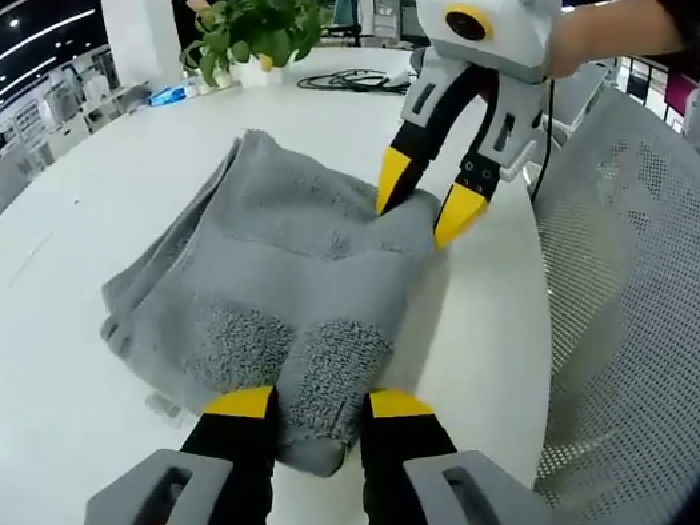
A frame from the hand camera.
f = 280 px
<question>Checking: how far is the point at x=403, y=311 from my camera right now? No need to be exact. Spell it out.</question>
<answer>thirteen centimetres</answer>
<question>How far from the camera would you say the point at x=115, y=128 is? No need to be exact. Spell it out.</question>
<answer>fifty-six centimetres</answer>
<question>How far is the point at x=410, y=184 from me, looking through this camera? No need to be exact. Spell it out.</question>
<answer>nineteen centimetres</answer>
